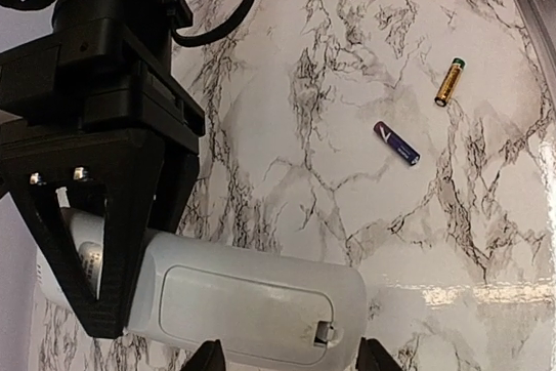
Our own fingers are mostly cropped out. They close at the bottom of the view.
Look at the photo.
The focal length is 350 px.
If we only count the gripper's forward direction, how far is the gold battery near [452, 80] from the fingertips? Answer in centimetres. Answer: 18.6
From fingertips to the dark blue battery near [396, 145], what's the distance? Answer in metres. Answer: 0.187
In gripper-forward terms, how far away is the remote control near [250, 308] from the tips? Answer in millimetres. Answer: 21
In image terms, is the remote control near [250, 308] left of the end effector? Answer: Yep.
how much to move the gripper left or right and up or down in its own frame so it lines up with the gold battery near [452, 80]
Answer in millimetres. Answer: right by 126, up by 57
